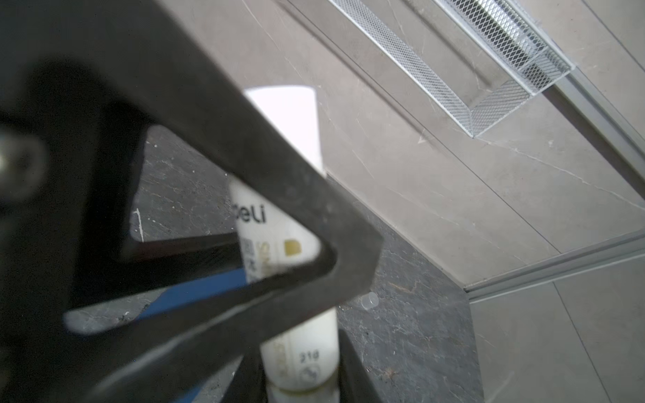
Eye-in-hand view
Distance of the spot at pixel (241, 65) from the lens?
569 mm
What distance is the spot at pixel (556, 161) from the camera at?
513 mm
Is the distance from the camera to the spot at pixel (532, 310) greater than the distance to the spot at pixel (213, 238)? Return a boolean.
True
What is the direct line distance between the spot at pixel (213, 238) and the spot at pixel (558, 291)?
823 mm
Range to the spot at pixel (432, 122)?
532 mm
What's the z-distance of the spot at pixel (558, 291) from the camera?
609 mm
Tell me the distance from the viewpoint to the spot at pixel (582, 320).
550 mm
